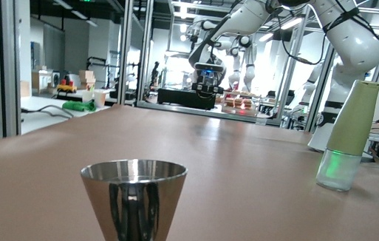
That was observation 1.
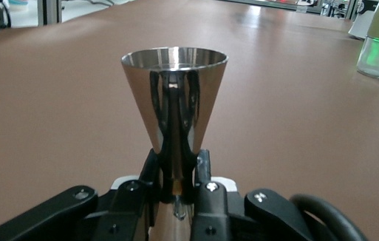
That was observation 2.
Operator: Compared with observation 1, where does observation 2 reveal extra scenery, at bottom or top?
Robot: Bottom
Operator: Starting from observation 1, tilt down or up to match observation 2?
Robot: Down
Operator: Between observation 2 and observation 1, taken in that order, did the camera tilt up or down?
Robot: Up
